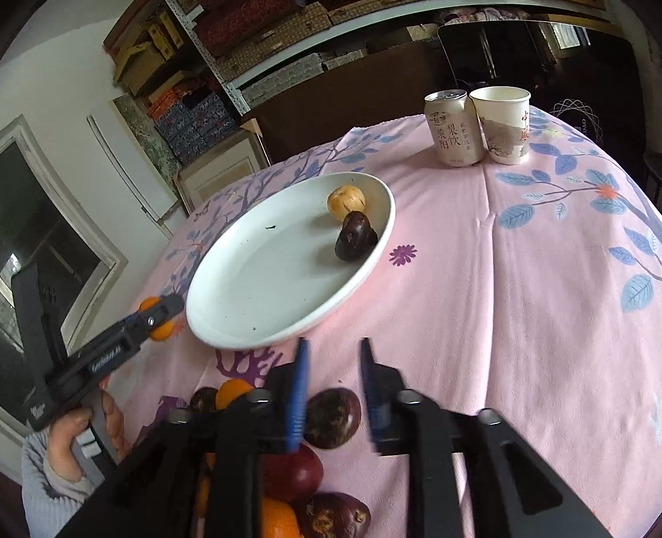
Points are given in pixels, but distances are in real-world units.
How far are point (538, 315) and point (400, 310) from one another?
0.337 feet

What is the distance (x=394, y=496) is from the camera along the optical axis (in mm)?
105

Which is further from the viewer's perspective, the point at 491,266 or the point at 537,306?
the point at 491,266

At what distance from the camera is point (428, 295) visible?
0.191 m

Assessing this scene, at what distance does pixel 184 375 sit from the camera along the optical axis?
0.822ft

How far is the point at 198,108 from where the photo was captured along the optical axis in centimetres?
111.9

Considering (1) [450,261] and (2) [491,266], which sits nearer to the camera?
(2) [491,266]

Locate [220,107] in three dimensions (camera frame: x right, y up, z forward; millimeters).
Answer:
(-566, 832, 1104)

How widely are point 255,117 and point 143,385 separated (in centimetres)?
116.0

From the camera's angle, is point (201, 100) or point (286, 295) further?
point (201, 100)

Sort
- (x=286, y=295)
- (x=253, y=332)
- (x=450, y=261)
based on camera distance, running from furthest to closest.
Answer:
(x=286, y=295)
(x=253, y=332)
(x=450, y=261)

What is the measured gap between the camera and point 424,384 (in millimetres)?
148

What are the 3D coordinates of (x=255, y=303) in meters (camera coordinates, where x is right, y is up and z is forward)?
(-0.079, -0.035, 0.270)

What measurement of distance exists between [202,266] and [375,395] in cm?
31.0

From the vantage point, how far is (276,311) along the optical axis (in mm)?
246

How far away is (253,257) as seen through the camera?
1.107ft

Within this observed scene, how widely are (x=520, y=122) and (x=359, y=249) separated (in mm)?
227

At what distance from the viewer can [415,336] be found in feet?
0.571

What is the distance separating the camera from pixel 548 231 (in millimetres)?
164

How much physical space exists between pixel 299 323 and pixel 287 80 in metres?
1.172

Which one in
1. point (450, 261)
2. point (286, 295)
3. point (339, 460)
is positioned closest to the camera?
point (339, 460)

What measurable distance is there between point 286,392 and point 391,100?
3.592 ft

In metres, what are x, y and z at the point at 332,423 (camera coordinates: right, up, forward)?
(0.000, -0.095, 0.145)
